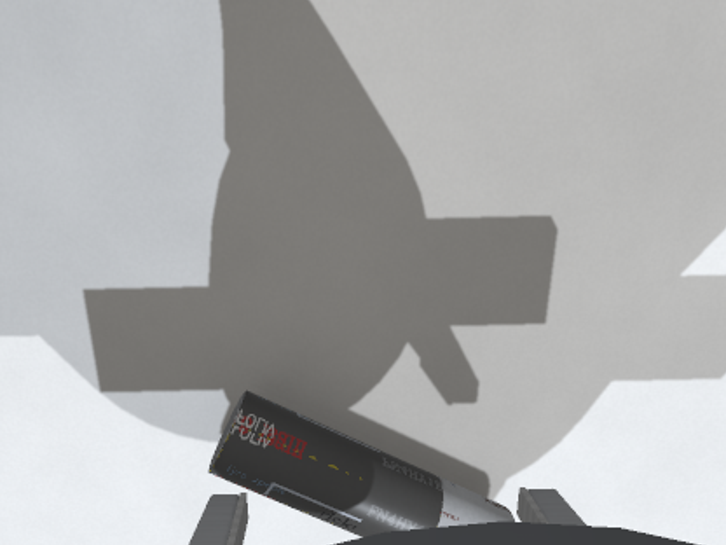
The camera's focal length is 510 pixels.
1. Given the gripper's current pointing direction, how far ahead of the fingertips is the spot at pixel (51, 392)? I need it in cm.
Approximately 2.3 centimeters.
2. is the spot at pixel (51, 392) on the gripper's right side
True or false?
False.
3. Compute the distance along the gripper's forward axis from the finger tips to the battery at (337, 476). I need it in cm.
0.6 centimeters forward.
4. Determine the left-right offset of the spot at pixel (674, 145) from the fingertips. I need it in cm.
Just about 5.6 centimeters to the right.
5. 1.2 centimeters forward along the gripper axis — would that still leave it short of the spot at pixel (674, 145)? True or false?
True.
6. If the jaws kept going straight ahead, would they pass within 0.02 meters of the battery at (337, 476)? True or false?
True.
